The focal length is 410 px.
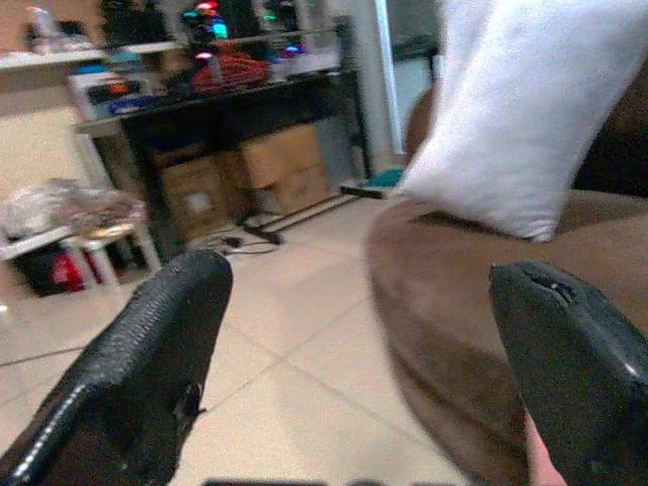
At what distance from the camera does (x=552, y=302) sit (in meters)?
0.076

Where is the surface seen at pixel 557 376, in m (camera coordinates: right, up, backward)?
(0.043, -0.025, -0.077)

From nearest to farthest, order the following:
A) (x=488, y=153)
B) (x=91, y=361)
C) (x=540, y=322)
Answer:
(x=91, y=361) < (x=540, y=322) < (x=488, y=153)

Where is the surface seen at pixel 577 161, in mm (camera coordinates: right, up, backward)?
(388, 124, -643)

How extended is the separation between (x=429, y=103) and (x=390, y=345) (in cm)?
57.1

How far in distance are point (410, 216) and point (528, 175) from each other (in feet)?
0.893

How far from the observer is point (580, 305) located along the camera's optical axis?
7.2 cm

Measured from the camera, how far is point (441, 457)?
31.20 inches

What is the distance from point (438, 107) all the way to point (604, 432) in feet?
2.928

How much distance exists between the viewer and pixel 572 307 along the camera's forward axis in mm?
72

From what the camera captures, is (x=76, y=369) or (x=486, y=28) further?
(x=486, y=28)

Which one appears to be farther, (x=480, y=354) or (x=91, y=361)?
(x=480, y=354)

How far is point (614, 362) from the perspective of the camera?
6.3 cm

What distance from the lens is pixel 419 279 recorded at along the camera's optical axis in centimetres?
66.0

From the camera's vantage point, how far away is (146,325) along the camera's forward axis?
0.066 metres

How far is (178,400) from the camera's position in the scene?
69 millimetres

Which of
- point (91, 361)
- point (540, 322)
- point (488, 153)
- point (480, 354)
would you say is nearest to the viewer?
point (91, 361)

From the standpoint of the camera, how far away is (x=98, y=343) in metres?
0.063

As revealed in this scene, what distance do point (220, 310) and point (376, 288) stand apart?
72.9 cm

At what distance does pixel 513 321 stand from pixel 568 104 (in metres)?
0.647

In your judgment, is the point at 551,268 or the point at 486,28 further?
the point at 486,28

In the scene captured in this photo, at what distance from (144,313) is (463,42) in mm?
920

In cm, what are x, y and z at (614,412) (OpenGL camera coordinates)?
(4.4, -2.6, -6.3)
